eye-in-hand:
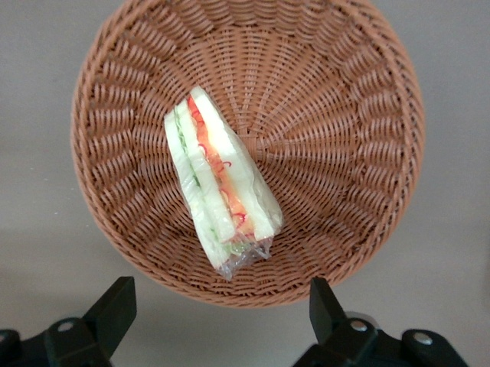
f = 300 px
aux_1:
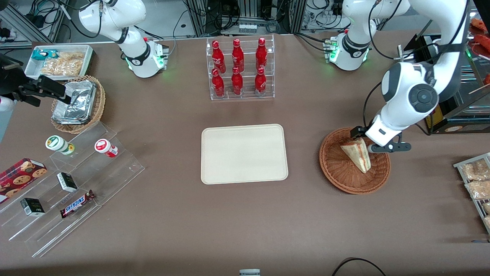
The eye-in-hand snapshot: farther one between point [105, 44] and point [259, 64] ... point [259, 64]
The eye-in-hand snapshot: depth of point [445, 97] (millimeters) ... 281
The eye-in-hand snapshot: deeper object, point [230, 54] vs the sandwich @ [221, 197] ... point [230, 54]
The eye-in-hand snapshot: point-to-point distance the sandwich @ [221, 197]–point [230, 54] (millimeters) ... 142
